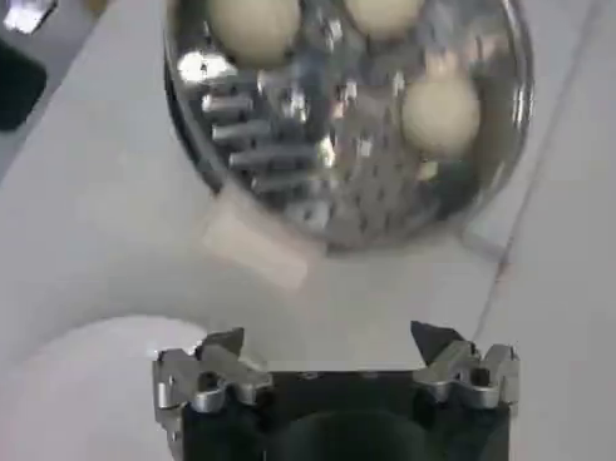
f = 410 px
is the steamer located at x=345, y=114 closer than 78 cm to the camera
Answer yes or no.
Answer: Yes
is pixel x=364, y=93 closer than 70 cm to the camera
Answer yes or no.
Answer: Yes
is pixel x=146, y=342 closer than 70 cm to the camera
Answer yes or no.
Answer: Yes
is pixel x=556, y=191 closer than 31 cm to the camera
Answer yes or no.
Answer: No
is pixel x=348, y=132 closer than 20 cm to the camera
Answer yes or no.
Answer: No
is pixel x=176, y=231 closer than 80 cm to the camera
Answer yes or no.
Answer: Yes
